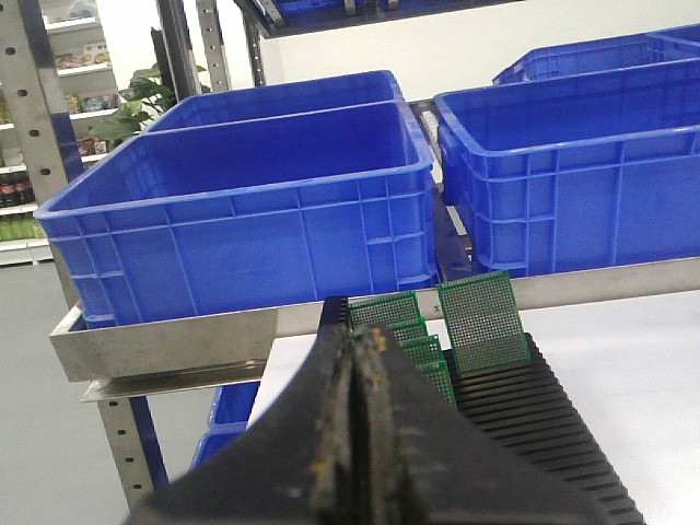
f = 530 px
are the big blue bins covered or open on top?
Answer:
open on top
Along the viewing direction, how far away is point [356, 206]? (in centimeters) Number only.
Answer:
55.6
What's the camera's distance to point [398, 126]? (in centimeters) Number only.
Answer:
81.1
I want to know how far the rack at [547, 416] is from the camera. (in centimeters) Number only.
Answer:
37.0
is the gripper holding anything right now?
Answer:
no, it doesn't look like it's holding anything.
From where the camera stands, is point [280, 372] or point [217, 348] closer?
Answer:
point [280, 372]
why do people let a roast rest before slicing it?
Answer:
resting helps the meat hold on to its juices when it's cut.
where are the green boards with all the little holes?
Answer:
they're standing in the black ridged holder on the white surface.
